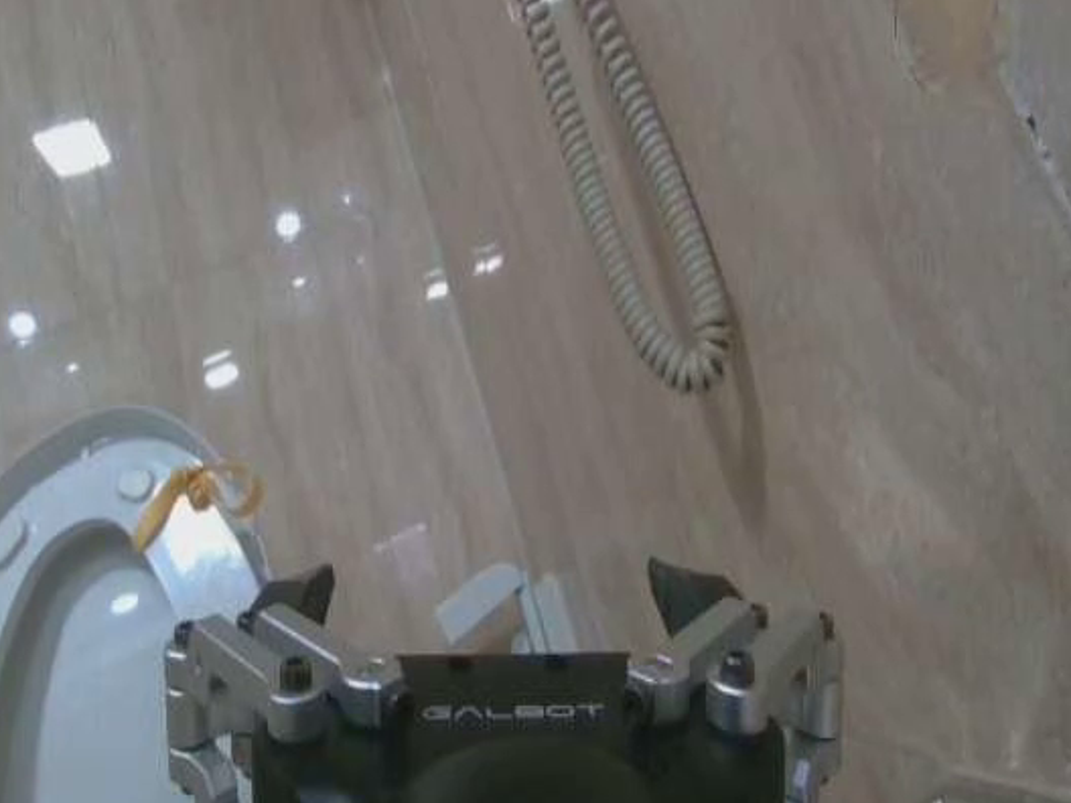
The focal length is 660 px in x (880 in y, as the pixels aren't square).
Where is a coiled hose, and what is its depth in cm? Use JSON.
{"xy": [686, 368], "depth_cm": 34.2}
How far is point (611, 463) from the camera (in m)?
0.58
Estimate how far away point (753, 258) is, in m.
0.33
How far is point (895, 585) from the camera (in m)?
0.28
